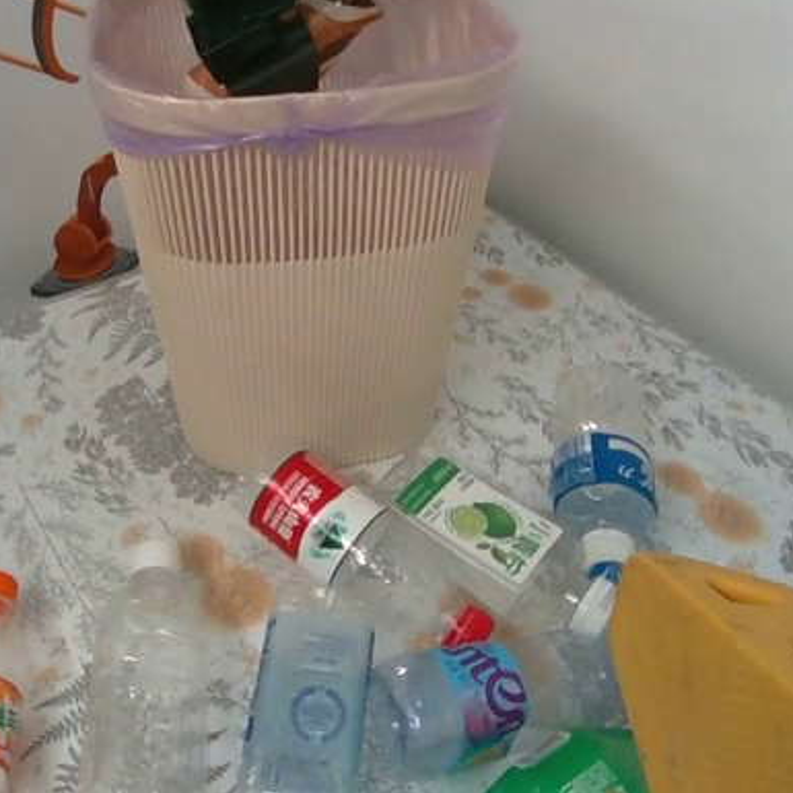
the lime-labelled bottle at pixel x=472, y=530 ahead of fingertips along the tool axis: 319 millimetres.
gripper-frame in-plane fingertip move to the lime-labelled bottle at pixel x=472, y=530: 120 millimetres to the right and 278 millimetres down.
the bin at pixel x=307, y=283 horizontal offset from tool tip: 17 millimetres to the right.
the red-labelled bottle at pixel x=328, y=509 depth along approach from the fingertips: 312 millimetres.
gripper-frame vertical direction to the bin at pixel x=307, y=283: Down.
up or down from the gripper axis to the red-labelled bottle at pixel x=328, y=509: Down.
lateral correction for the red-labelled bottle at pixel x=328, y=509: Right.
